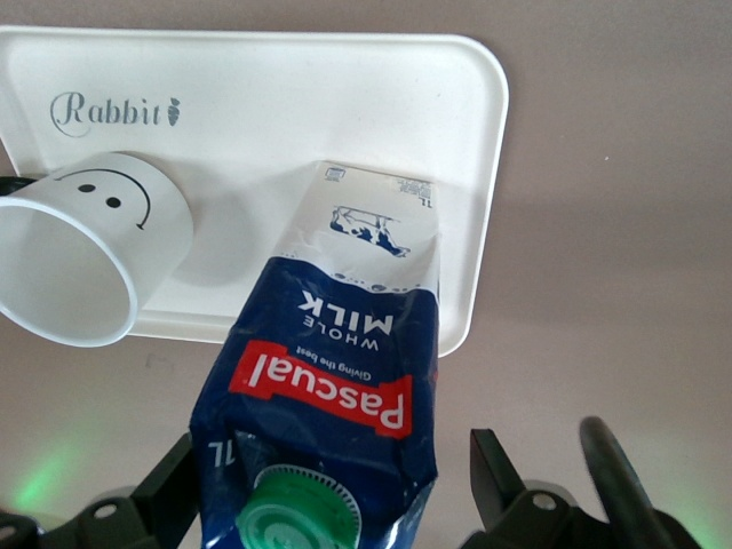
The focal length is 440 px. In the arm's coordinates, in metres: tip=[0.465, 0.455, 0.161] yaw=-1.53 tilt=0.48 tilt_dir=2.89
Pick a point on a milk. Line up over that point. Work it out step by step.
Milk: pixel (333, 378)
Going straight down, the gripper lands at: (384, 238)
Gap right in the picture ~ 0.001 m
Gap up in the picture ~ 0.039 m (as if seen from straight overhead; perspective puts the point's pixel below the landing spot)
Picture right, in the arm's axes = (cos(yaw), sin(yaw)) = (cos(-1.53), sin(-1.53)) = (0.041, -0.999)
Picture up, in the arm's axes = (-sin(yaw), cos(yaw)) = (0.999, 0.041)
Move = gap right * picture right + gap up * picture up = 0.001 * (0.041, -0.999) + 0.039 * (0.999, 0.041) = (0.039, 0.001) m
Goal = tip + move = (0.465, 0.455) + (0.039, 0.001) = (0.504, 0.456) m
Length of the move = sqrt(0.039**2 + 0.001**2) = 0.039 m
Lined up before the move (within 0.02 m)? 0.039 >= 0.02, so no
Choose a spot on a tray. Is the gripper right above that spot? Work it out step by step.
Tray: pixel (285, 103)
Going straight down, the gripper lands at: (384, 238)
Gap right in the picture ~ -0.058 m
Gap up in the picture ~ 0.085 m
Picture right, in the arm's axes = (cos(yaw), sin(yaw)) = (cos(-1.53), sin(-1.53)) = (0.041, -0.999)
Picture up, in the arm's axes = (-sin(yaw), cos(yaw)) = (0.999, 0.041)
Move = gap right * picture right + gap up * picture up = -0.058 * (0.041, -0.999) + 0.085 * (0.999, 0.041) = (0.083, 0.061) m
Goal = tip + move = (0.465, 0.455) + (0.083, 0.061) = (0.548, 0.516) m
Length of the move = sqrt(0.083**2 + 0.061**2) = 0.103 m
Lined up (within 0.02 m)? 0.103 >= 0.02, so no
